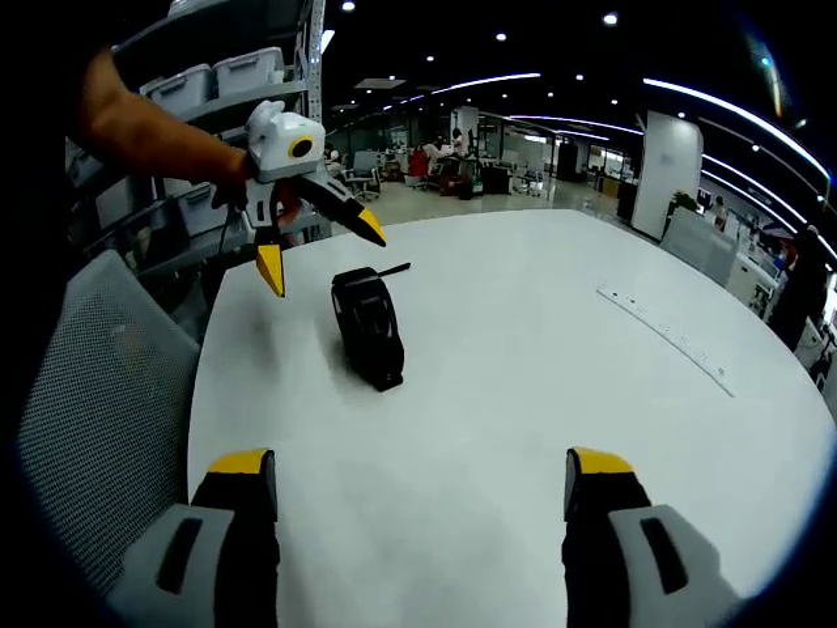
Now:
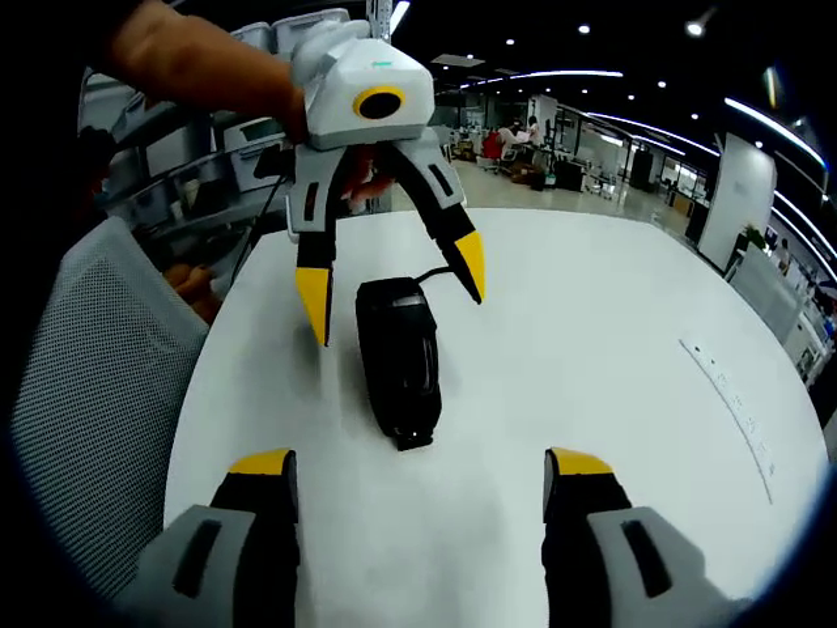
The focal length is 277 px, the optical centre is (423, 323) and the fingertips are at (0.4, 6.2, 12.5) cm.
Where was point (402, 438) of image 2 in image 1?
[379, 382]
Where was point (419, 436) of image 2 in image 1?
[392, 377]
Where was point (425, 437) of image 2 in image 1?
[397, 377]
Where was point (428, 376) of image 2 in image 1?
[390, 327]
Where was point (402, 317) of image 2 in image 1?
[364, 287]
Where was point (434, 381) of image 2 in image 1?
[396, 332]
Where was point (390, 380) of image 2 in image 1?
[362, 331]
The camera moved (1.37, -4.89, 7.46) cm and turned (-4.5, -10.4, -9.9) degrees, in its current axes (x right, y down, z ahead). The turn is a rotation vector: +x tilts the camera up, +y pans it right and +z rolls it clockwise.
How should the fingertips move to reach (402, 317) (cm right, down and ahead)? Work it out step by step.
Same point in image 1: (364, 287)
Lens distortion: small
With the camera's turn undone = (364, 287) rotated by (4.5, 10.4, 9.9) degrees = (423, 260)
Disparity in y = 260 − 317 = -57 px
Pixels from centre = 260 − 323 = -63 px
Depth = (focal length × move down − pixels from centre × move ahead) ÷ disparity = (277 × (-4.89) − (-63) × 7.46) ÷ (-57) = (-1354.53 − (-469.98)) ÷ (-57) = -884.55 ÷ (-57) = 15.5 cm
Right of the camera = (x − centre x) × depth ÷ focal length = (402 − 423) × 15.5 ÷ 277 = -1.2 cm
Down from the camera = (y − centre y) × depth ÷ focal length = (317 − 323) × 15.5 ÷ 277 = -0.3 cm
Offset = (right, down, depth) − fingertips = (-1.2, -0.3, 15.5) − (0.4, 6.2, 12.5) = (-1.6, -6.5, 3.0) cm
Between the fingers? no
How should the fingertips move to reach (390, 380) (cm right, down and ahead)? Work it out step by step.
Same point in image 1: (362, 331)
Lens distortion: small
With the camera's turn undone = (362, 331) rotated by (4.5, 10.4, 9.9) degrees = (414, 303)
Disparity in y = 303 − 380 = -77 px
Pixels from centre = 303 − 323 = -20 px
Depth = (focal length × move down − pixels from centre × move ahead) ÷ disparity = (277 × (-4.89) − (-20) × 7.46) ÷ (-77) = (-1354.53 − (-149.2)) ÷ (-77) = -1205.33 ÷ (-77) = 15.7 cm
Right of the camera = (x − centre x) × depth ÷ focal length = (390 − 423) × 15.7 ÷ 277 = -1.9 cm
Down from the camera = (y − centre y) × depth ÷ focal length = (380 − 323) × 15.7 ÷ 277 = 3.2 cm
Offset = (right, down, depth) − fingertips = (-1.9, 3.2, 15.7) − (0.4, 6.2, 12.5) = (-2.3, -3.0, 3.2) cm
Between the fingers? no
